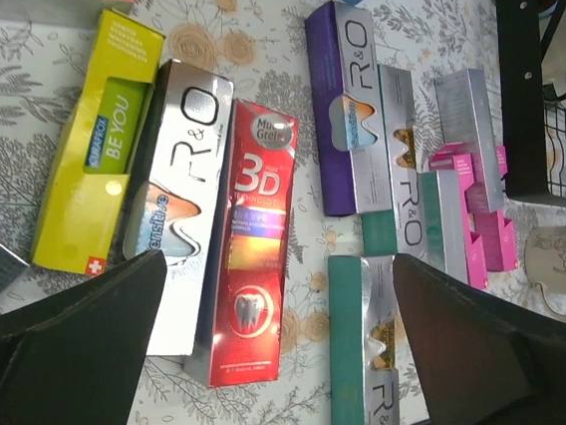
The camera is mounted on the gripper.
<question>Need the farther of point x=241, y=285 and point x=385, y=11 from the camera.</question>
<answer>Point x=385, y=11.</answer>
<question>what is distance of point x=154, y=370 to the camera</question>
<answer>About 26.8 cm.</answer>
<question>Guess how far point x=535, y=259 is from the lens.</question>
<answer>About 56.6 cm.</answer>
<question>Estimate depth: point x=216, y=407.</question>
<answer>About 29.3 cm.</answer>
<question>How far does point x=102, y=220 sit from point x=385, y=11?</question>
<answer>About 37.7 cm.</answer>
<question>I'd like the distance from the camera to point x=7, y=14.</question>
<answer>About 22.8 cm.</answer>
